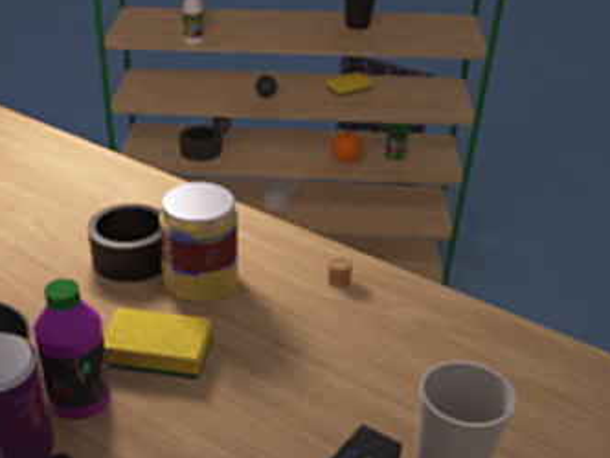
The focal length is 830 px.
What's the distance from my viewpoint to the jar at (199, 241)? A rough figure will do. Tell me briefly.
Answer: Approximately 34 in.
distance camera the surface at (335, 440)
A rough figure will do. Answer in a sentence.
Answer: I'd estimate 29 in.
How far back from the lens is the surface at (544, 313)? A rough figure will do. Answer in a sentence.
Answer: The camera is 90 in from the surface at (544, 313).
Give me the depth of the sponge at (157, 343). A rough figure will do. Tell me briefly.
Answer: Depth: 32 in.
